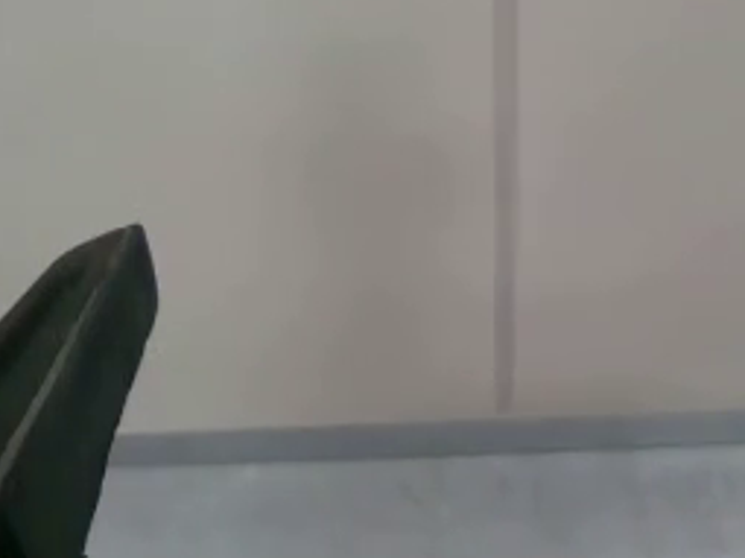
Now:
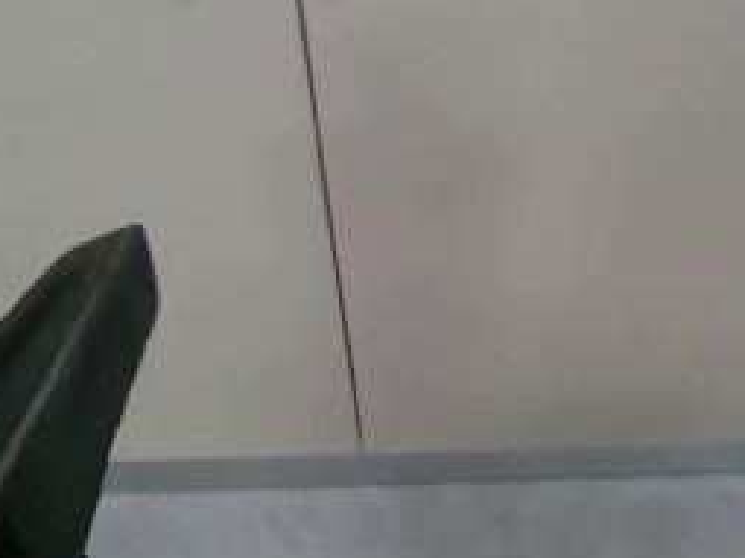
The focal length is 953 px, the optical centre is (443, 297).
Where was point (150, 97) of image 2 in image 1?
[355, 66]
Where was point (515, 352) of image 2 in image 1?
[666, 315]
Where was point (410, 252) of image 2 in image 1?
[580, 217]
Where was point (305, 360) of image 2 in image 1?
[465, 326]
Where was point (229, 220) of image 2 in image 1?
[412, 186]
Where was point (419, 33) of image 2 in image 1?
[618, 1]
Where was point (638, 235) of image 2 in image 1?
out of view
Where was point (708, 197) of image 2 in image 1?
out of view
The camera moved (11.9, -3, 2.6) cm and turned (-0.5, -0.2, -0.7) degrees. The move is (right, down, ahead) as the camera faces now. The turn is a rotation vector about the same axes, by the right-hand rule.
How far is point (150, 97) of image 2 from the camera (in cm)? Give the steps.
Same point in image 1: (355, 66)
Lens distortion: small
Corrected for the turn = (355, 66) rotated by (0.5, 0.2, 0.7) degrees = (361, 56)
Disparity in x = 361 - 150 = 211 px
Pixels from centre = 361 - 443 = -82 px
Depth = (focal length * move right - pixels from centre * move ahead) / disparity = (953 * 11.9 - (-82) * 2.6) / 211 = (11340.7 - (-213.2)) / 211 = 11553.9 / 211 = 54.8 cm
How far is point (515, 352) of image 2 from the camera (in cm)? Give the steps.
Same point in image 1: (666, 315)
Lens distortion: small
Corrected for the turn = (666, 315) rotated by (0.5, 0.2, 0.7) degrees = (669, 309)
Disparity in x = 669 - 515 = 154 px
Pixels from centre = 669 - 443 = 226 px
Depth = (focal length * move right - pixels from centre * move ahead) / disparity = (953 * 11.9 - 226 * 2.6) / 154 = (11340.7 - 587.6) / 154 = 10753.1 / 154 = 69.8 cm
